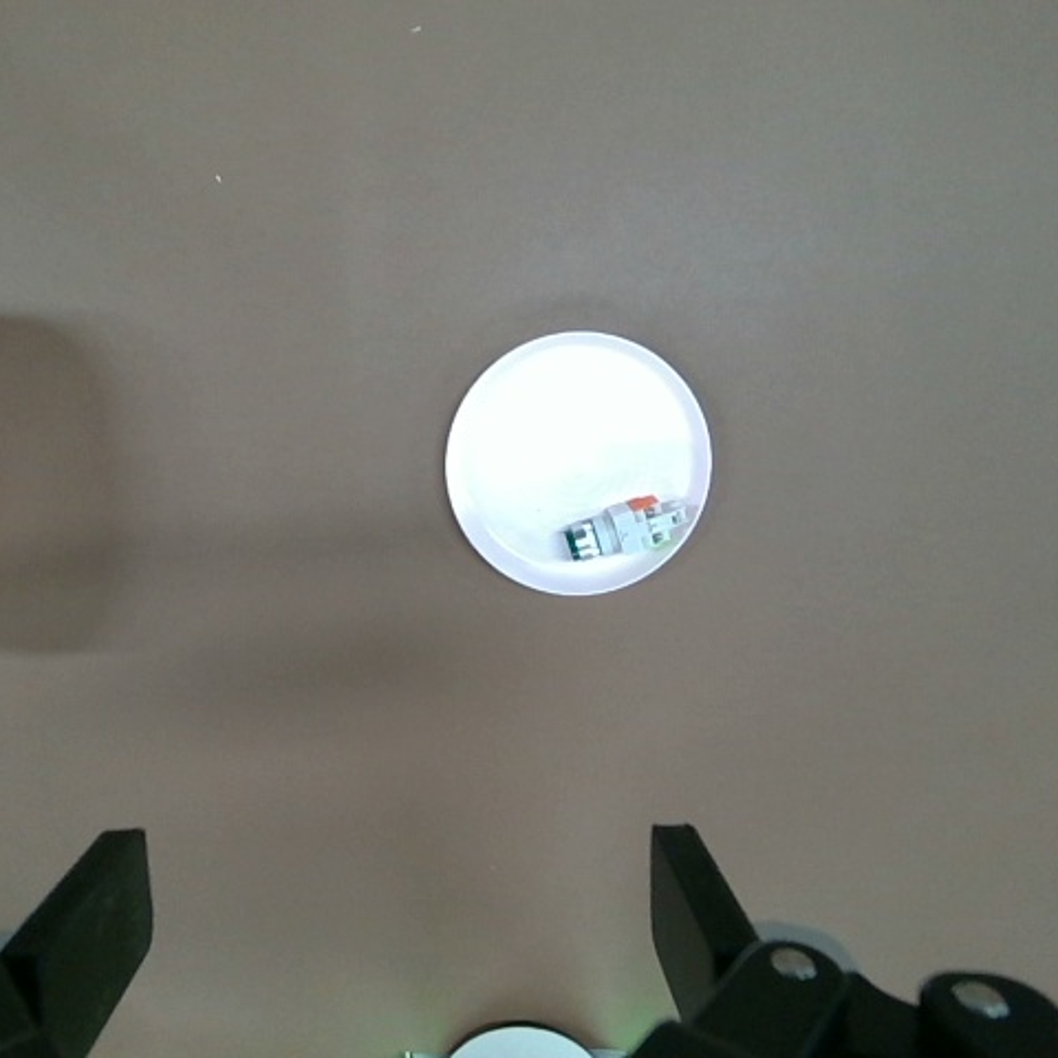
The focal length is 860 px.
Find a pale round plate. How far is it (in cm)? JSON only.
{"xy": [576, 424], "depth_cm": 59.7}
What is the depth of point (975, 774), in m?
0.632
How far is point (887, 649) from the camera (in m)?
0.619
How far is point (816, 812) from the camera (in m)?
0.644
